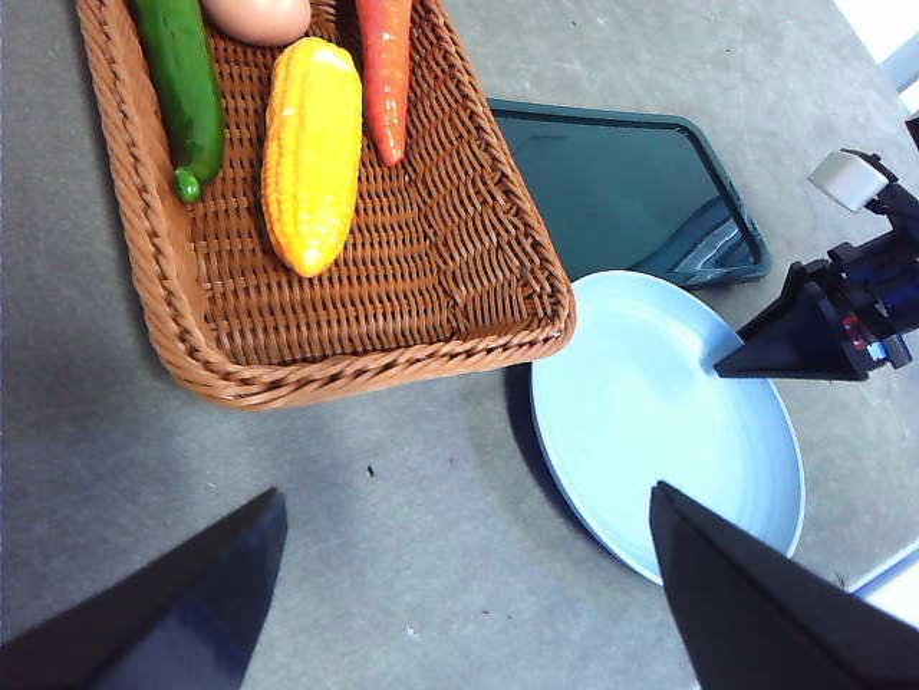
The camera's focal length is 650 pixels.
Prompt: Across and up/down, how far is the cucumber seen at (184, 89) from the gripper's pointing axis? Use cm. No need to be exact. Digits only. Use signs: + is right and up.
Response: (-14, 8)

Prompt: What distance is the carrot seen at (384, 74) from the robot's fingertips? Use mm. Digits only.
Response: 316

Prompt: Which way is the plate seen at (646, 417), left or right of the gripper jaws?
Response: right

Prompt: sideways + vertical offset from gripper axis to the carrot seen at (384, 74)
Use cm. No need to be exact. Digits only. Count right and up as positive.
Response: (-5, 9)

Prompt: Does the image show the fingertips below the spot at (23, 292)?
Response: yes

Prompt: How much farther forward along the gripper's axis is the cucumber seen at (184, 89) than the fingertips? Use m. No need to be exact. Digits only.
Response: 0.23

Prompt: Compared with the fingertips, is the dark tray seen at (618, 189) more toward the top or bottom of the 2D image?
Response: top

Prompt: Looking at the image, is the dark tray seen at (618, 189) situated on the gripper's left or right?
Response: right

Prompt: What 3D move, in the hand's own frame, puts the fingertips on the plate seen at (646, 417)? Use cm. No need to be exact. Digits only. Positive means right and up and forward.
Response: (11, -11, 26)

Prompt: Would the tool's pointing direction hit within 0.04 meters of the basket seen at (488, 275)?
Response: yes

